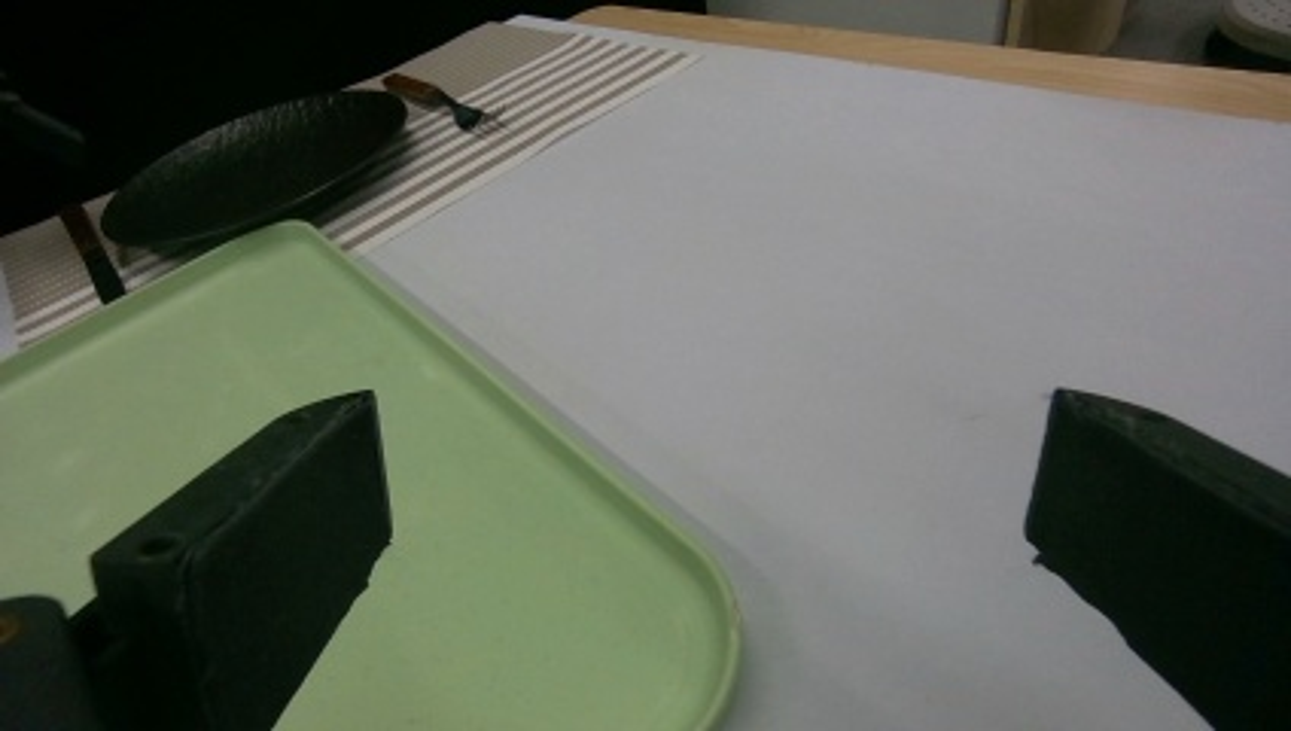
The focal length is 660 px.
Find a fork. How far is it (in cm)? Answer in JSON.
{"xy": [473, 120], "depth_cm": 47.6}
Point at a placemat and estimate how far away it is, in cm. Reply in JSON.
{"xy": [561, 77], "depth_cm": 51.0}
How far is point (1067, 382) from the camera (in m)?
0.214
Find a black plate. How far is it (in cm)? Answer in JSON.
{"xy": [257, 175], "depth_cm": 47.1}
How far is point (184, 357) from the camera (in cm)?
32.1
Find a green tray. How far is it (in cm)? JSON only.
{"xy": [543, 616], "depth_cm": 18.6}
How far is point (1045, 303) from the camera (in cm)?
24.0
